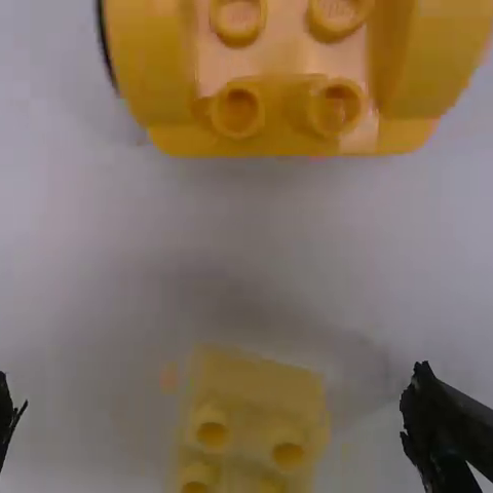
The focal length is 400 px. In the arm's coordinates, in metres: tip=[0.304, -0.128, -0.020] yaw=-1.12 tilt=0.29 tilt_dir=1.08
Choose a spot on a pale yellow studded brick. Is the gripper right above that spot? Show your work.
Pale yellow studded brick: pixel (256, 425)
Going straight down, the gripper lands at: (204, 395)
Offset right in the picture ~ 0.012 m
Offset up in the picture ~ -0.003 m
Picture right, in the arm's axes = (cos(yaw), sin(yaw)) = (cos(-1.12), sin(-1.12)) = (0.436, -0.900)
Picture up, in the arm's axes = (-sin(yaw), cos(yaw)) = (0.900, 0.436)
Move = offset right * picture right + offset up * picture up = 0.012 * (0.436, -0.900) + (-0.003) * (0.900, 0.436) = (0.003, -0.012) m
Goal = tip + move = (0.304, -0.128) + (0.003, -0.012) = (0.307, -0.140) m
Distance to move = sqrt(0.003**2 + (-0.012)**2) = 0.012 m
Lined up (within 0.02 m)? 0.012 < 0.02, so yes
